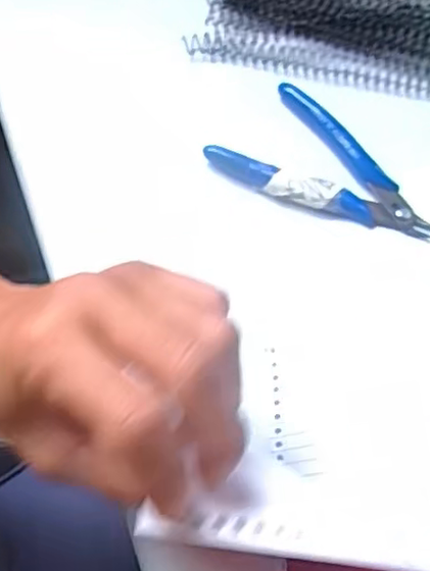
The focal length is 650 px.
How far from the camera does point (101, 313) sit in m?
0.192

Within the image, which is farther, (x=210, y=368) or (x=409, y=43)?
(x=409, y=43)

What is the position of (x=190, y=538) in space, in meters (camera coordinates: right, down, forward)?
(-0.007, 0.078, 0.196)

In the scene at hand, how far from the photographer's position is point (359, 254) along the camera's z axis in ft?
1.164

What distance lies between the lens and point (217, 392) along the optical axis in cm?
18.6

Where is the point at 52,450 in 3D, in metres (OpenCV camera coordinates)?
(-0.053, 0.054, 0.206)

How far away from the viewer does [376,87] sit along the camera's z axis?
40.5 centimetres

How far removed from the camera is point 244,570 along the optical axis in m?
0.270

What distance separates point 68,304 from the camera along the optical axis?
194mm

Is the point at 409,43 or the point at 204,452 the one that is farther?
the point at 409,43

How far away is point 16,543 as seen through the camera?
1.297ft

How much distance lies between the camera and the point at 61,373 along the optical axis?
0.588 feet

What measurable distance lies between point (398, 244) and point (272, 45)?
0.147m

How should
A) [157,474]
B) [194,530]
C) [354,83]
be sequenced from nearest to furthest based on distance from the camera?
1. [157,474]
2. [194,530]
3. [354,83]

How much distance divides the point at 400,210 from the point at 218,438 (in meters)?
0.212

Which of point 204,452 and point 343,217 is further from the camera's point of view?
point 343,217

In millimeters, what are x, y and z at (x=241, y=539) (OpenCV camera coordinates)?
(8, 78, 197)

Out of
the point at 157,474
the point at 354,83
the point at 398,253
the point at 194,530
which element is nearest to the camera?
the point at 157,474

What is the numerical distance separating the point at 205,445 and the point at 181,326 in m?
0.035

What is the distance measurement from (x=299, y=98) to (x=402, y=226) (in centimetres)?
9.6

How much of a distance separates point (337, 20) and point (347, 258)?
0.163m

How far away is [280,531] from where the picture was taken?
0.658 ft
